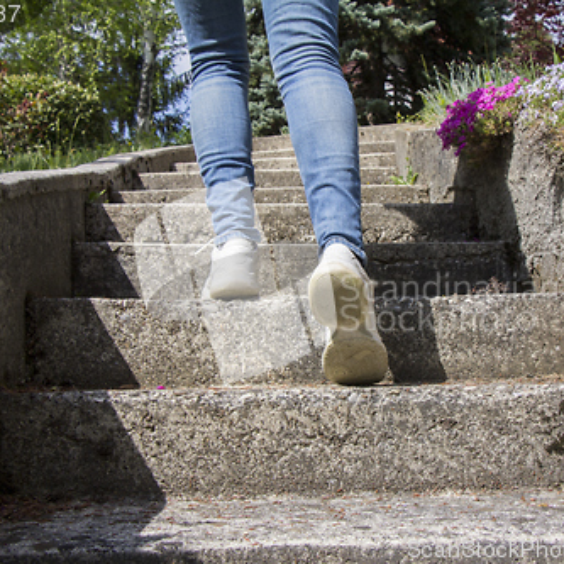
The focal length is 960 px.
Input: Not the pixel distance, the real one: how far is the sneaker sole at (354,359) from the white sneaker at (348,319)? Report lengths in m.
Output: 0.07 metres.
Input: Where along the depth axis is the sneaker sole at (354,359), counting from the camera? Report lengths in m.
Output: 1.51 metres.
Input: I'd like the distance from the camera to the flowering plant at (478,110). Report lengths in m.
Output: 2.31 metres.
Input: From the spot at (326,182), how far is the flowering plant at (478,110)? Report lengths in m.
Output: 0.91 metres.
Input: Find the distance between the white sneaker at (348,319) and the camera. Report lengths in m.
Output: 1.48 metres.
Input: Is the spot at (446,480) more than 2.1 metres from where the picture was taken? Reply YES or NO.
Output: NO.
